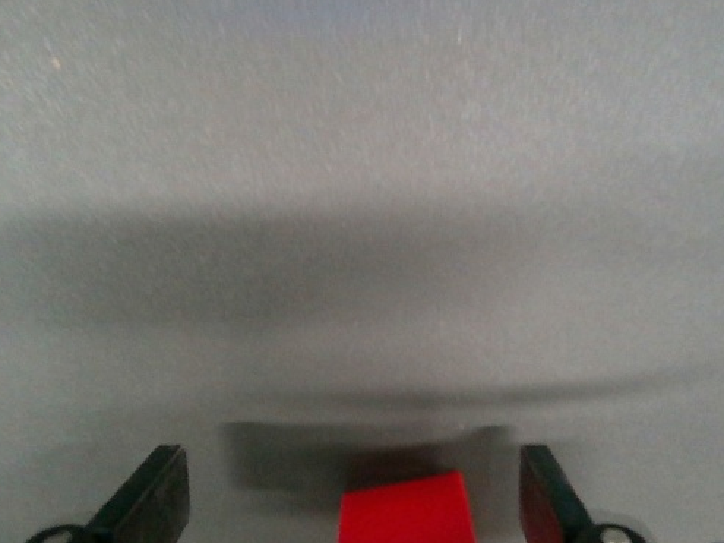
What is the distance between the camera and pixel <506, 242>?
Roughly 14.3cm.

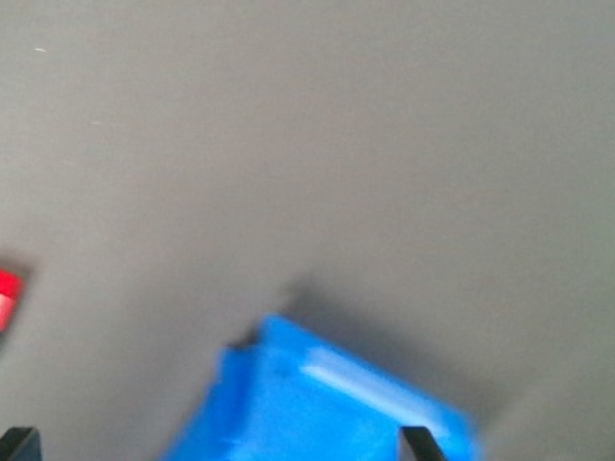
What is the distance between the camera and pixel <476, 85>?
Roughly 52.9cm.

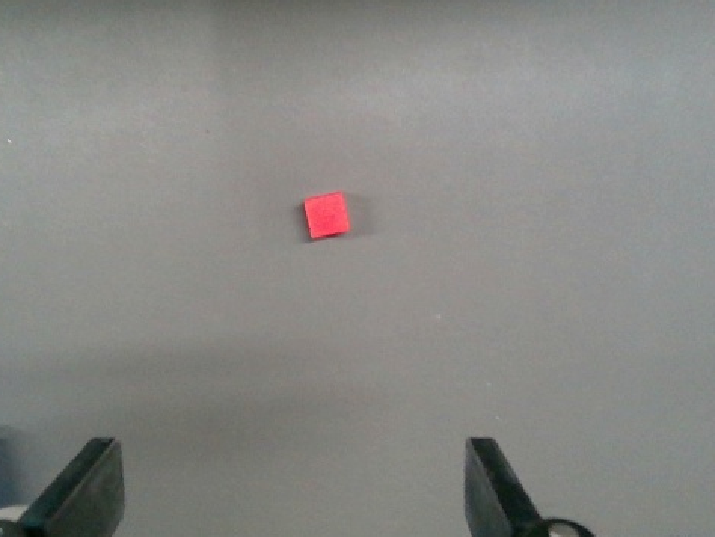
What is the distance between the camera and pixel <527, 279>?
Roughly 57.9cm.

